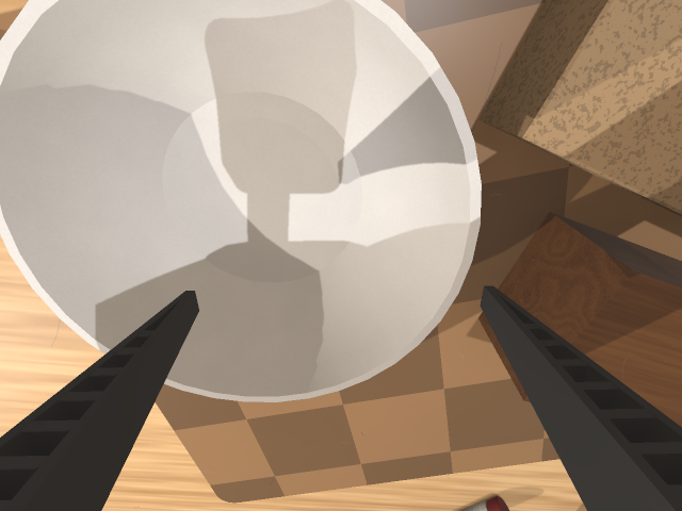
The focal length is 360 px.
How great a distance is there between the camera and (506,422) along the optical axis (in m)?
0.202

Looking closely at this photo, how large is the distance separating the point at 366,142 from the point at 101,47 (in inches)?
2.99

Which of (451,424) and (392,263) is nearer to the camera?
(392,263)

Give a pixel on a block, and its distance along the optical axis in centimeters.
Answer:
(652,324), 11.1 centimeters

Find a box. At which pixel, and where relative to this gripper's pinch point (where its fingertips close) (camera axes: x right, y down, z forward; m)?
(668, 106), offset (0.084, -0.051, -0.023)

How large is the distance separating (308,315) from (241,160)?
0.065 metres

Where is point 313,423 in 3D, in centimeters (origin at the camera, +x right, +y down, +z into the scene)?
(-1.5, 9.3, 20.1)

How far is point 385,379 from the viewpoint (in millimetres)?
185

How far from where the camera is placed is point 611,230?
14.7 centimetres

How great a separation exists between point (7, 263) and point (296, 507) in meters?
0.217

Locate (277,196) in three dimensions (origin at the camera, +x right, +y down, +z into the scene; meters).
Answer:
(-0.023, -0.022, 0.134)

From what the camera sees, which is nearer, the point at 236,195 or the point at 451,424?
the point at 236,195

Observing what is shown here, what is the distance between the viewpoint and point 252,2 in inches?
3.46

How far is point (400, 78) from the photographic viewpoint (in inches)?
3.67

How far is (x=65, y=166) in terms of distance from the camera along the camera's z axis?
0.109 metres

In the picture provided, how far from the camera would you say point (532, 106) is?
0.096 m

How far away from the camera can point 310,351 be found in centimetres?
14.2

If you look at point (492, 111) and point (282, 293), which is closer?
point (492, 111)

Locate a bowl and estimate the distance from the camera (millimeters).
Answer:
[233, 182], 131 millimeters

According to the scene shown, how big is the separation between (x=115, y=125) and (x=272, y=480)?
21.5 cm
